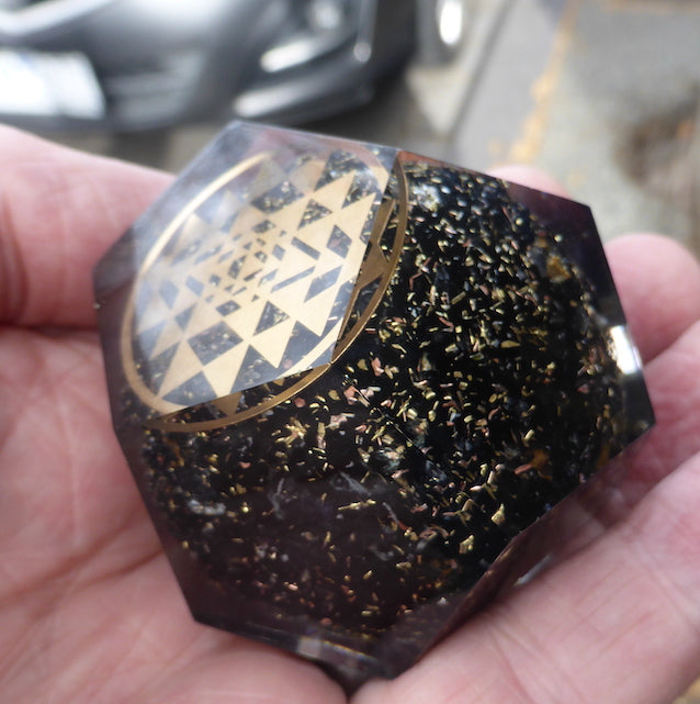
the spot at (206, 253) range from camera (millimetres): 117
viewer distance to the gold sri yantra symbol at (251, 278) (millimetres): 112
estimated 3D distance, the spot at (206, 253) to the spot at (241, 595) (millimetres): 37
